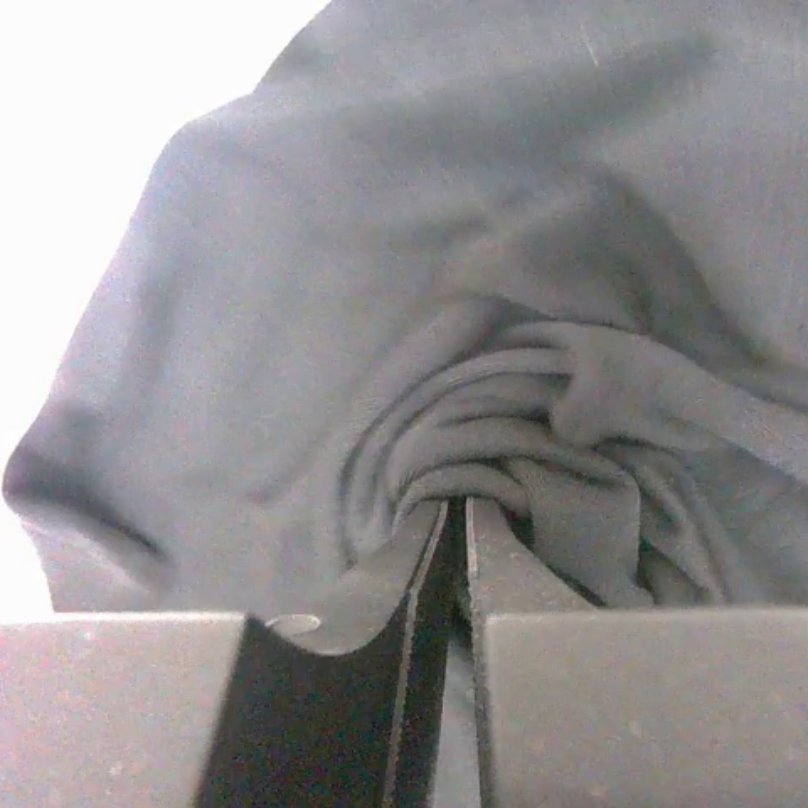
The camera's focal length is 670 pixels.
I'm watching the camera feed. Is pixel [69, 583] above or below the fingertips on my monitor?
below

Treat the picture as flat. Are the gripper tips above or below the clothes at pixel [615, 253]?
below

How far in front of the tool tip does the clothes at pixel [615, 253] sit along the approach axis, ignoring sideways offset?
30 mm

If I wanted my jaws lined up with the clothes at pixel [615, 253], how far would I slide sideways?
right by 32 mm

